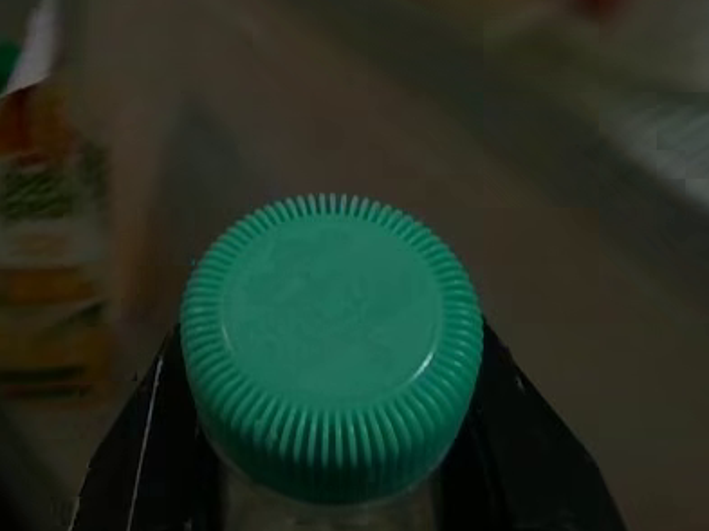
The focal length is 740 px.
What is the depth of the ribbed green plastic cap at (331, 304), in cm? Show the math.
True size ≈ 3.2 cm
Edges: (331, 195), (331, 503)
Size in pixels = 503 - 195 = 308 px
Distance = focal length * true size / size in pixels = 740 * 3.2 / 308 = 7.7 cm
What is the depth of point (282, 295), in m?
0.073
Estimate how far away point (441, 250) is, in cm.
8.1
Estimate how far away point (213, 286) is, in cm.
7.5
